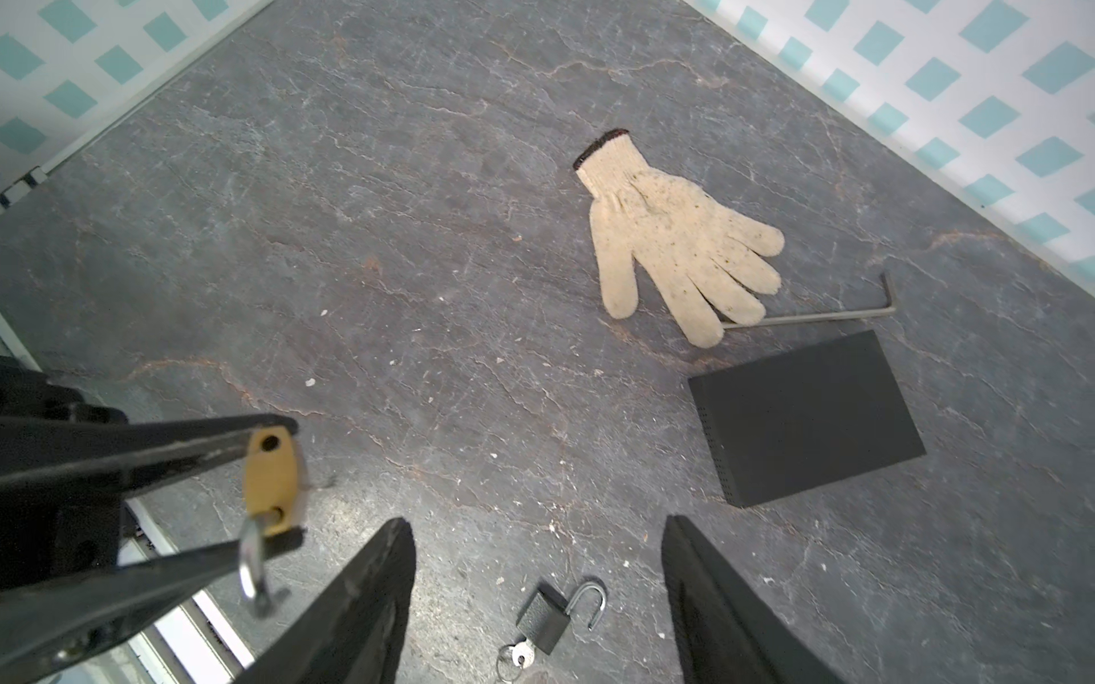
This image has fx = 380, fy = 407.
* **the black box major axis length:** 16 cm
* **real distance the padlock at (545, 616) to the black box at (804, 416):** 25 cm
